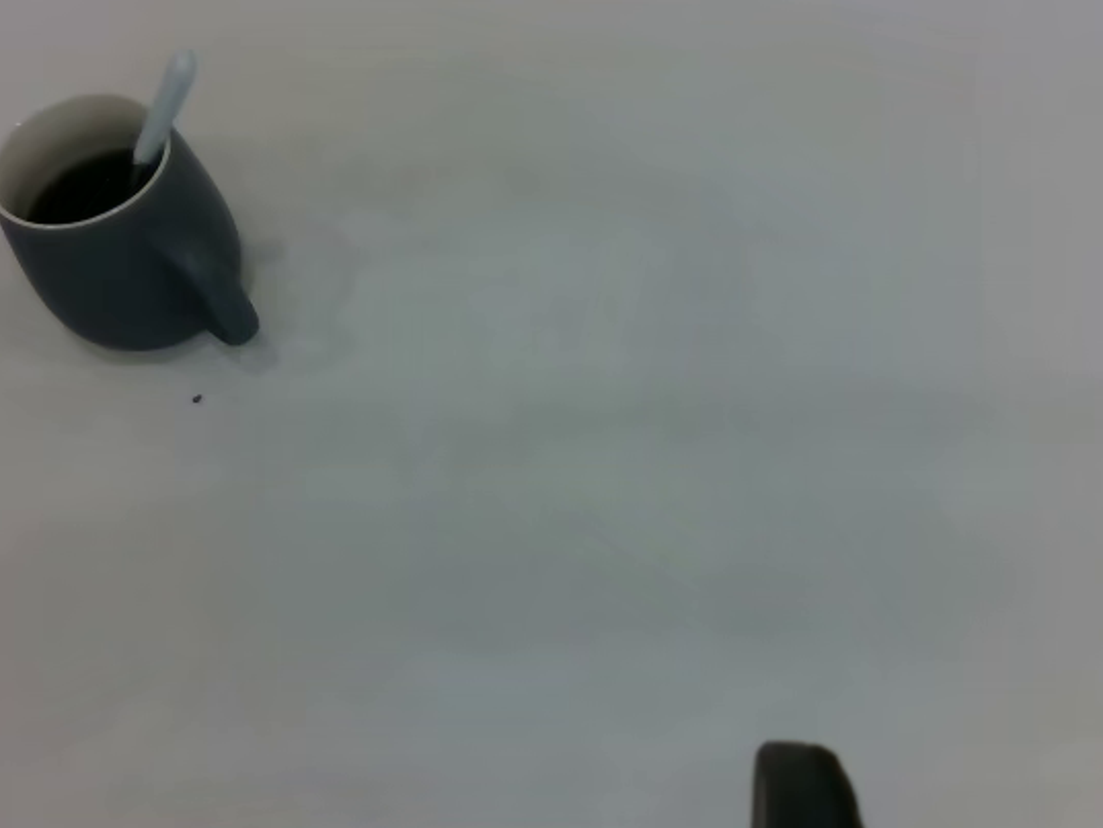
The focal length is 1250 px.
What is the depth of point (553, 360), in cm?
58.4
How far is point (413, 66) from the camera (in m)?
0.686
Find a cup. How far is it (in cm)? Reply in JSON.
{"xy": [120, 272], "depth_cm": 55.5}
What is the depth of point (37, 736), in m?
0.509
